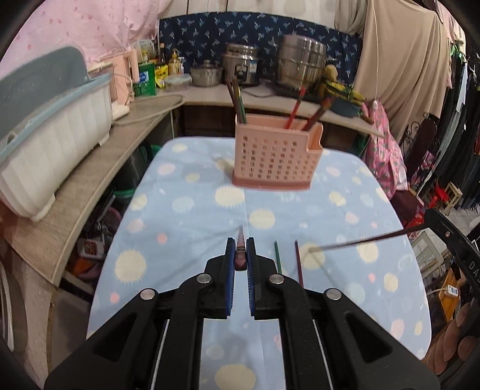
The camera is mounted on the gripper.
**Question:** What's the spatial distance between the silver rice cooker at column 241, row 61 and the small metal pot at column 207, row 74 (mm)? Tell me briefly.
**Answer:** Roughly 203 millimetres in a straight line.

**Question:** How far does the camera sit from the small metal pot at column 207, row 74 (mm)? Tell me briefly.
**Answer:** It's 838 millimetres away.

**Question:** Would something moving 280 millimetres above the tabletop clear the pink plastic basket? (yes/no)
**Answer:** yes

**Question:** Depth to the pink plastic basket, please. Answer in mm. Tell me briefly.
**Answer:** 352 millimetres or so.

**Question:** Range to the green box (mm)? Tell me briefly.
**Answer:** It's about 672 millimetres away.

